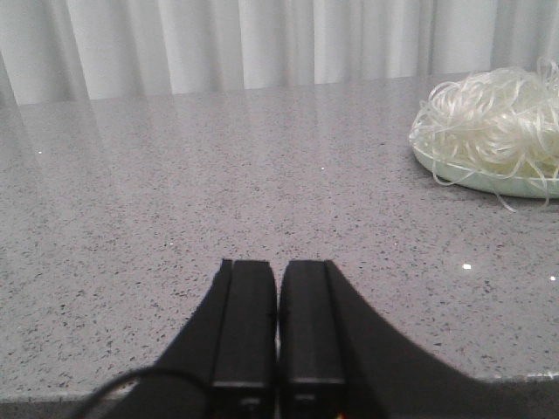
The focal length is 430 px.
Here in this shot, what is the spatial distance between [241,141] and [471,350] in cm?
35.3

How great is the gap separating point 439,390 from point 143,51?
2.652 ft

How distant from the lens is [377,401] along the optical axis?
0.062 metres

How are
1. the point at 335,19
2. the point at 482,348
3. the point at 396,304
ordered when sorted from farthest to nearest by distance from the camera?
the point at 335,19, the point at 396,304, the point at 482,348

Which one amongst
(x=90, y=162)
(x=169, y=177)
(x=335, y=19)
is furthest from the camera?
(x=335, y=19)

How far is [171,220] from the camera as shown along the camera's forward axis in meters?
0.333

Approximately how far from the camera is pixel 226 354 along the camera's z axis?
7.8 centimetres

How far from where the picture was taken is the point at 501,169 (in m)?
0.311

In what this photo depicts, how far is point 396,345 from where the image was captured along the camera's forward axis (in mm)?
76

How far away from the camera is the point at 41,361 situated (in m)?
0.210

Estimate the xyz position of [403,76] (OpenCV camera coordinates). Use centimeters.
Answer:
(21.6, -20.0, 75.6)

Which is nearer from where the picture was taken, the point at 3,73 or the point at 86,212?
the point at 86,212

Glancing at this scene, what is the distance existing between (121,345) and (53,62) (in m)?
0.714

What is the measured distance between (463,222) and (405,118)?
262mm

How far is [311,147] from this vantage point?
1.506 ft

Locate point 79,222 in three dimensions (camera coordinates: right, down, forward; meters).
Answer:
(-0.159, 0.025, 0.343)

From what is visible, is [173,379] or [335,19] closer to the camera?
[173,379]

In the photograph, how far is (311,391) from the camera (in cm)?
7.5

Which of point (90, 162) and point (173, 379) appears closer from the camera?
point (173, 379)

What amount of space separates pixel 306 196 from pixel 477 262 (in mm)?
141

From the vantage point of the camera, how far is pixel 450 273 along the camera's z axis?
0.247 meters

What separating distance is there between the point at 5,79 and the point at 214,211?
0.648 metres

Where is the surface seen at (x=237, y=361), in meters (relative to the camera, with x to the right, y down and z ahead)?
(-0.008, 0.031, 0.077)
